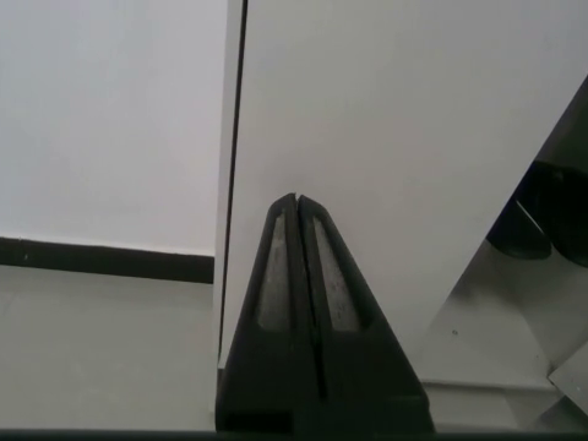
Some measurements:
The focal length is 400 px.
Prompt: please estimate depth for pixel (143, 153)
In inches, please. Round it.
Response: roughly 22 in

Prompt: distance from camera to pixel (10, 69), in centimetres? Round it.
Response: roughly 48 cm

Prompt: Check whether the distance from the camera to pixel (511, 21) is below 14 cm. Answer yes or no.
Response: no

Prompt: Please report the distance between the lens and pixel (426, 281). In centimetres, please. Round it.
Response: roughly 38 cm

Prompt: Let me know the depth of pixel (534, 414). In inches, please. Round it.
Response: roughly 23 in

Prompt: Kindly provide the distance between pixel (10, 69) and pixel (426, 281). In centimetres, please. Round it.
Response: roughly 55 cm

